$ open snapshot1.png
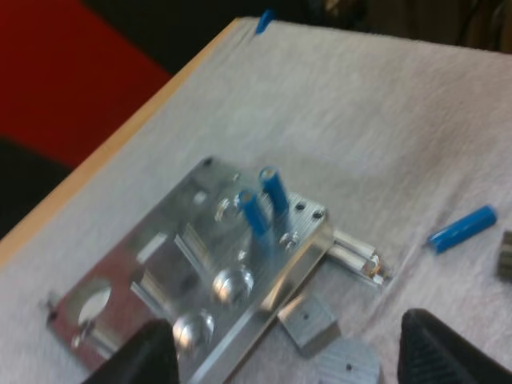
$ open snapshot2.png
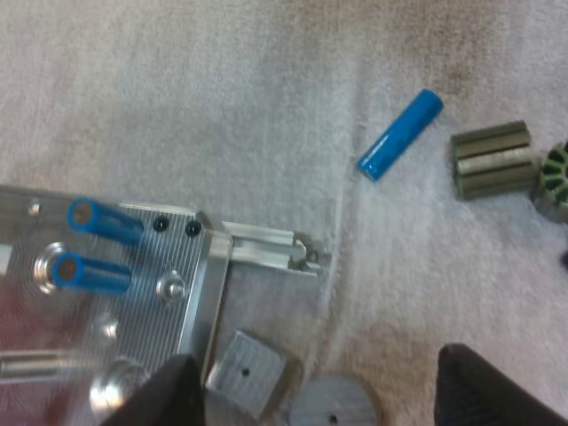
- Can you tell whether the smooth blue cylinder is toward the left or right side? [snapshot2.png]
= right
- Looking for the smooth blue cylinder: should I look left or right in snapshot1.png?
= right
